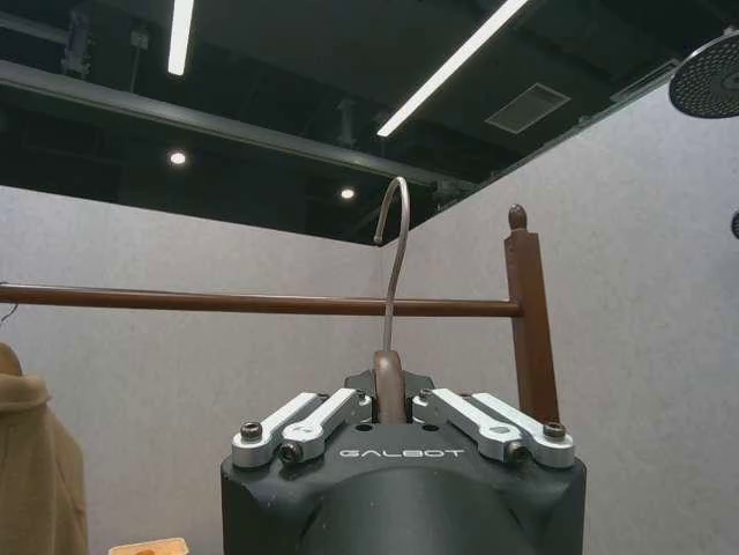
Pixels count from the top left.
As for the spot at (513, 153) and the spot at (445, 236), the farther away is the spot at (513, 153).
The distance from the camera to the spot at (591, 288) is 1.52 meters.
Along the optical axis, the spot at (603, 26) is offset behind the spot at (456, 213) by 1.08 meters.
The direct distance between the spot at (603, 26) and the spot at (591, 288) works out to 2.73 meters.
Relative to the camera, the spot at (546, 42) sits at a depth of 3.43 meters.
